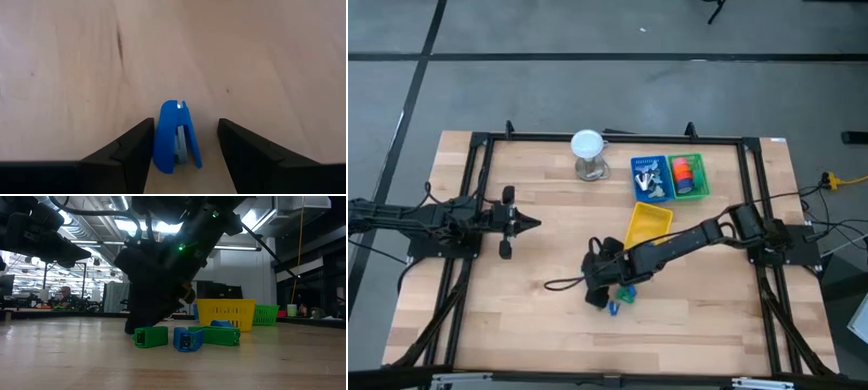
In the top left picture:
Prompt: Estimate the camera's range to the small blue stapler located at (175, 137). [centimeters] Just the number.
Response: 10.1

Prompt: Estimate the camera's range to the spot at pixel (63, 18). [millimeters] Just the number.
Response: 132

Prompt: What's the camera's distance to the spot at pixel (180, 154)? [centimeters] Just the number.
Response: 10.0

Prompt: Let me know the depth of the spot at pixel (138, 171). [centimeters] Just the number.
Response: 7.3

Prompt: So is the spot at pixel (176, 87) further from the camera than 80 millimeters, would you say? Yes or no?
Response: Yes

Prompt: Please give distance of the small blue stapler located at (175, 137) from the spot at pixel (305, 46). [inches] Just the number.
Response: 4.4

